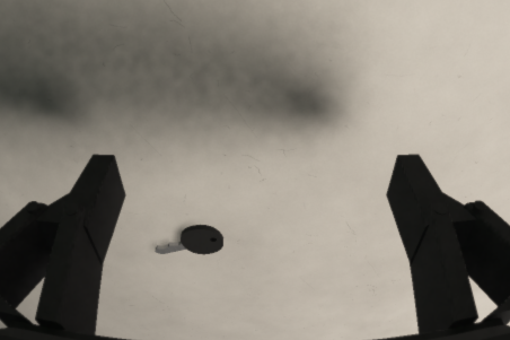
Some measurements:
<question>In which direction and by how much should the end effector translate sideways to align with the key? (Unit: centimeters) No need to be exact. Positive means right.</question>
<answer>-4</answer>
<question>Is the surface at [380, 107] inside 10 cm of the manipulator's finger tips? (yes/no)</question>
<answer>Yes.</answer>
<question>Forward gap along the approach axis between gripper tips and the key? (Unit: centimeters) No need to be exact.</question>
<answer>3</answer>
